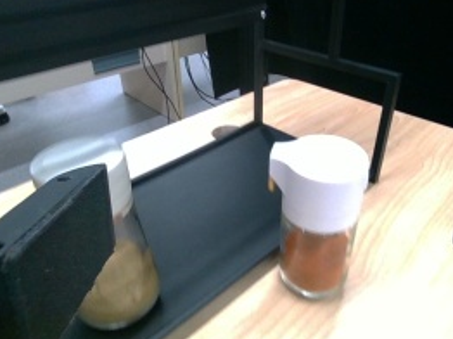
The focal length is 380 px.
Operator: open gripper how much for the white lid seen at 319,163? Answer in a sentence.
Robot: The white lid seen at 319,163 has a width of 2.4 in.
